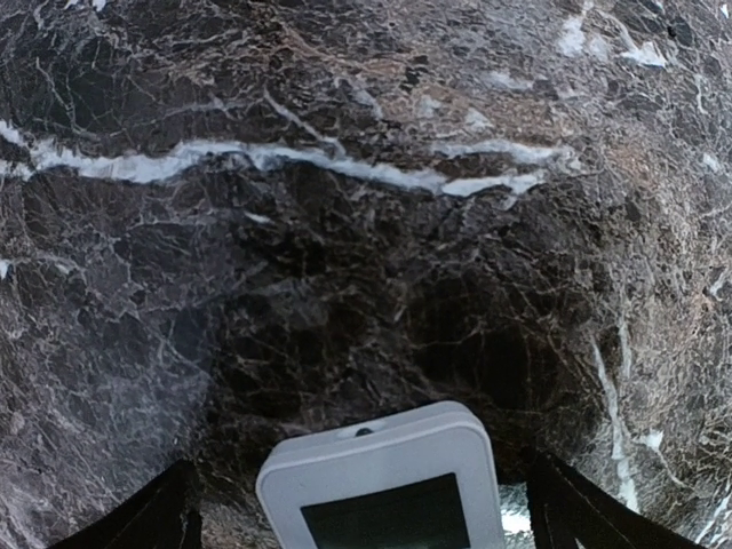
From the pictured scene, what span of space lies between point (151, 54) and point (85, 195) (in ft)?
0.144

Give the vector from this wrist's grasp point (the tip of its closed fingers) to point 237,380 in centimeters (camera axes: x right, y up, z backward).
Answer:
(-3.2, 2.8, -0.1)

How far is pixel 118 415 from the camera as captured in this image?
0.309 feet

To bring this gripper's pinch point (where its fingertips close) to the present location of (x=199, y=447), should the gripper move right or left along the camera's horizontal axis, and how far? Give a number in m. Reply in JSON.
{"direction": "left", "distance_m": 0.045}

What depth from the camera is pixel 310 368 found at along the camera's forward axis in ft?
0.305

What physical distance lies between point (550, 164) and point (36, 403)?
170 millimetres

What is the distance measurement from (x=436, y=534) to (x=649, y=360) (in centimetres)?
7.9

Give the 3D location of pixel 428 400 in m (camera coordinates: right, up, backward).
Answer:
(0.018, -0.031, -0.093)

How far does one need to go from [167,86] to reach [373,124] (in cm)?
5.7

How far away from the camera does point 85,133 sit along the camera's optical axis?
89 mm

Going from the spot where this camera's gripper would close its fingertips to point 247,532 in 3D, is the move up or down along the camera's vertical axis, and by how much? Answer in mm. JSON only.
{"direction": "down", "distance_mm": 22}

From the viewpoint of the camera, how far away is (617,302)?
0.301ft

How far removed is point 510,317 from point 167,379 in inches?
3.54

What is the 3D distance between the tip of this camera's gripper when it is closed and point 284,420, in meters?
0.027

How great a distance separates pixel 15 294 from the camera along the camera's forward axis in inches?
3.63

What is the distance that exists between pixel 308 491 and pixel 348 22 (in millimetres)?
115

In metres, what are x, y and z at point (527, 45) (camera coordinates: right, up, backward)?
(0.047, 0.063, -0.087)

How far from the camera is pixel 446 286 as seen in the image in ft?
0.301

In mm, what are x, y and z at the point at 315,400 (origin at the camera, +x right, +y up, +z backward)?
(-10, -31, -94)

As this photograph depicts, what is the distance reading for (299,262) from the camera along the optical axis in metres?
0.091

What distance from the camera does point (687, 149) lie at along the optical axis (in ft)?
0.291

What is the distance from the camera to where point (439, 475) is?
0.259ft
